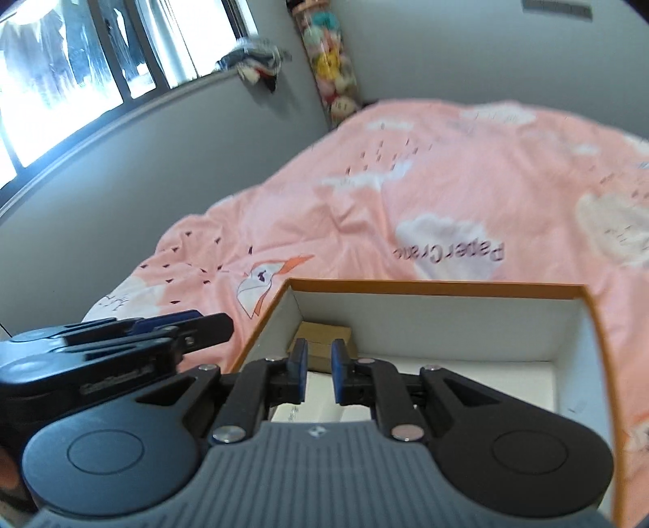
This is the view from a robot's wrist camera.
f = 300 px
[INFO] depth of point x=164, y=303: 0.385 m.
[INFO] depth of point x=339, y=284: 0.294 m.
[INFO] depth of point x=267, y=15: 1.370 m.
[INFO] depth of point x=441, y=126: 0.760 m.
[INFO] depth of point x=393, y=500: 0.036 m.
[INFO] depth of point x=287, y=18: 1.479 m.
